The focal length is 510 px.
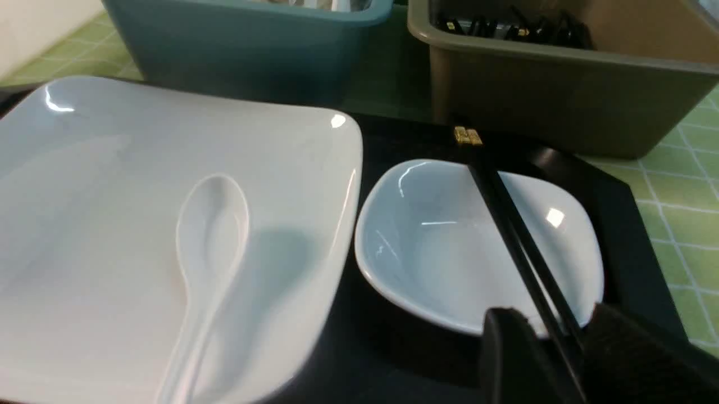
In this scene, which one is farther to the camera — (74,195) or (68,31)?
(68,31)

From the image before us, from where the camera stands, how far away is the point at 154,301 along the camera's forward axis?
256mm

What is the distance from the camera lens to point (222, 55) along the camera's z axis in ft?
1.22

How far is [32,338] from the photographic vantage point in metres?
0.24

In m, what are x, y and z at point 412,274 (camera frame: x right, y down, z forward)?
(0.024, 0.035, 0.283)

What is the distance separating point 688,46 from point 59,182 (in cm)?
45.7

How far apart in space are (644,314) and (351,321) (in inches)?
5.65

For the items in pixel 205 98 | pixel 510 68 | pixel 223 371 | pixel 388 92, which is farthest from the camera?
pixel 388 92

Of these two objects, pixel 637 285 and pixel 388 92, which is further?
pixel 388 92

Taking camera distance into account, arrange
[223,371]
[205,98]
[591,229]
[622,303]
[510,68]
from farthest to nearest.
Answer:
1. [205,98]
2. [510,68]
3. [591,229]
4. [622,303]
5. [223,371]

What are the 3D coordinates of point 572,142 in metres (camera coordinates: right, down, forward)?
(0.153, -0.052, 0.387)

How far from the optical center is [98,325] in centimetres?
24.4

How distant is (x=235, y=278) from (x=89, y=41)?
1.146 feet

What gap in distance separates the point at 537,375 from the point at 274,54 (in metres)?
0.33

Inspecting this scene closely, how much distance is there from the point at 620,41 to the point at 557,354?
0.39 meters

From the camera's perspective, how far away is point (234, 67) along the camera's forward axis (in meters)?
0.38

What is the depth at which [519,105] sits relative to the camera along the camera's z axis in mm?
360

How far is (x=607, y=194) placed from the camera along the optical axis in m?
0.32

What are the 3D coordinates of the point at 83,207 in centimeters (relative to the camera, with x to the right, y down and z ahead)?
(-16.9, -0.2, 30.2)

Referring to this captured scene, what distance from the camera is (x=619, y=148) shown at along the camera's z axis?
39.0 cm

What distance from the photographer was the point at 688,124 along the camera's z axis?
1.470ft

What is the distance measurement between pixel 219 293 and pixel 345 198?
0.315 ft
